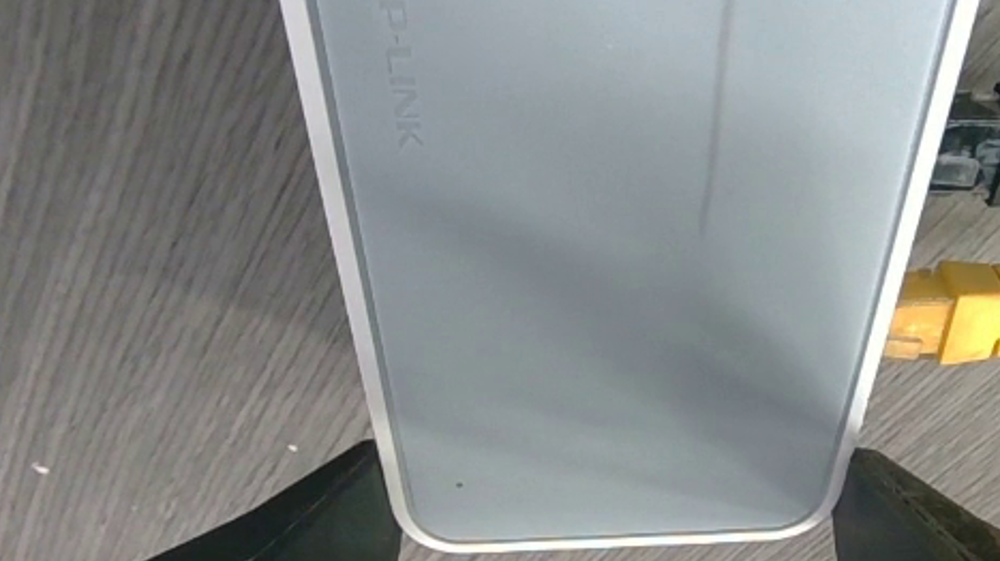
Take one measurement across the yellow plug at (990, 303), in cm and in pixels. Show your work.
True size: about 1.3 cm
Opposite edges: (989, 357), (991, 267)
Apparent size = sqrt((991 - 989)^2 + (357 - 267)^2) = 90 px
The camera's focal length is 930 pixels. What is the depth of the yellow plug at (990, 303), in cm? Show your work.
Distance = focal length * true size / apparent size = 930 * 1.3 / 90 = 13.4 cm
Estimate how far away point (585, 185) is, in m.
0.102
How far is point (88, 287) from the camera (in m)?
0.141
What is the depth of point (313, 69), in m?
0.090
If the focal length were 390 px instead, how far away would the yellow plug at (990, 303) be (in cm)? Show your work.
Distance = focal length * true size / apparent size = 390 * 1.3 / 90 = 5.6 cm
